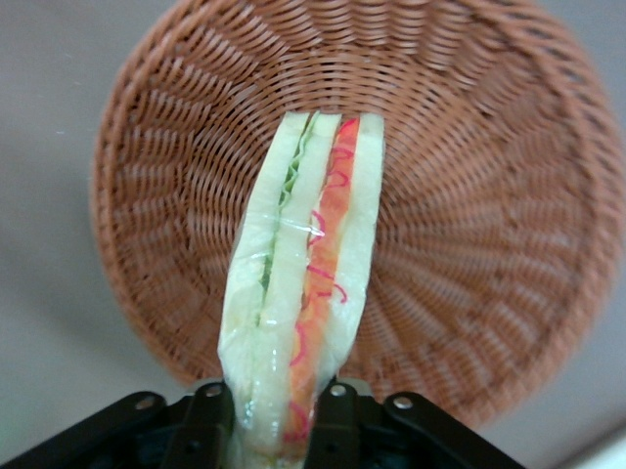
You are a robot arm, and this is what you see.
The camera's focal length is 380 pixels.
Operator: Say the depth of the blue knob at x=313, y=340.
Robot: I don't see a blue knob.
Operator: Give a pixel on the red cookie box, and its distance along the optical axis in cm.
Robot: I can't see the red cookie box here.
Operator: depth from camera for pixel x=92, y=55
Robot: Depth: 25.0 cm.
